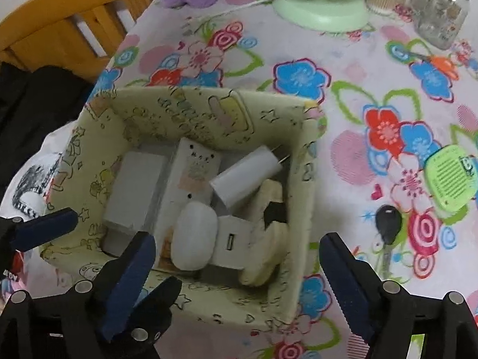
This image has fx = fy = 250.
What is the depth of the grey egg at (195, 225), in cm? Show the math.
Physical size ≈ 5.4 cm
Opposite edges: (187, 271), (200, 201)
Size in the image = √((200 − 187)² + (271 − 201)²) = 71 px
Depth = focal length × physical size ÷ size in the image = 250 × 5.4 ÷ 71 = 19.0 cm
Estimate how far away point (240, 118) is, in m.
0.20
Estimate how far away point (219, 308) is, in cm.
12.4
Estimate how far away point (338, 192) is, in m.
0.24
